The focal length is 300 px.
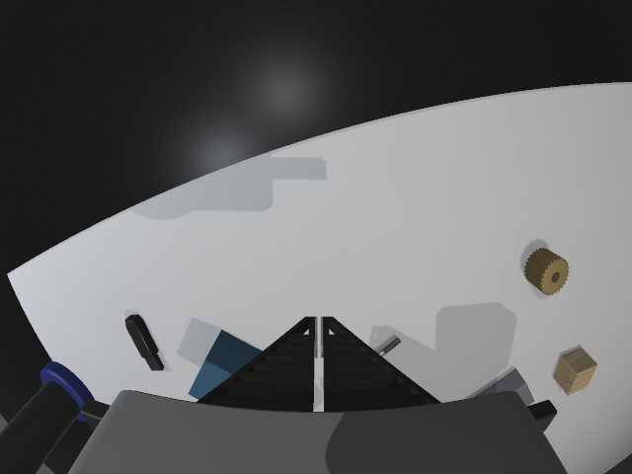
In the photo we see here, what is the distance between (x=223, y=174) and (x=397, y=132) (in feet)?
0.358

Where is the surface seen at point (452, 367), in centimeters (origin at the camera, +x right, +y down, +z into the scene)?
(11.4, 10.9, 21.6)

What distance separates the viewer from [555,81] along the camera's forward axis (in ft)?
2.109

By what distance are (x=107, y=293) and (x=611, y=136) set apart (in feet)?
1.467

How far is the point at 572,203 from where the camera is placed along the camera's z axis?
171 mm

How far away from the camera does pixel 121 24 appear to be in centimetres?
65.1

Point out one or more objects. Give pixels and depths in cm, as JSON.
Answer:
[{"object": "plug", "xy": [143, 342], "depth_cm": 20.9}, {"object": "bolt", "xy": [389, 347], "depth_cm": 20.5}, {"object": "cube", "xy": [575, 370], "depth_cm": 18.7}, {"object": "gear", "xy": [544, 270], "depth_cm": 16.4}]

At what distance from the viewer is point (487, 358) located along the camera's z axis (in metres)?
0.213

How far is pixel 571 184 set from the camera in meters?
0.167

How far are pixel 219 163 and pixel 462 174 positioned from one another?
28.56 inches

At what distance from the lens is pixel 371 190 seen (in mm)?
178

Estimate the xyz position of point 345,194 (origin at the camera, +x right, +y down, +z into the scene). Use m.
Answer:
(0.018, -0.026, 0.180)

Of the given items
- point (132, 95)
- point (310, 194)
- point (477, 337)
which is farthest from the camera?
point (132, 95)

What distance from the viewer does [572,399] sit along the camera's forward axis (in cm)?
23.4

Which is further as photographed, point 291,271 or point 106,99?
point 106,99

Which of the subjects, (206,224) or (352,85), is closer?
(206,224)

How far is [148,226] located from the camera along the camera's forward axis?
0.192 m

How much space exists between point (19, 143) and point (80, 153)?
444mm
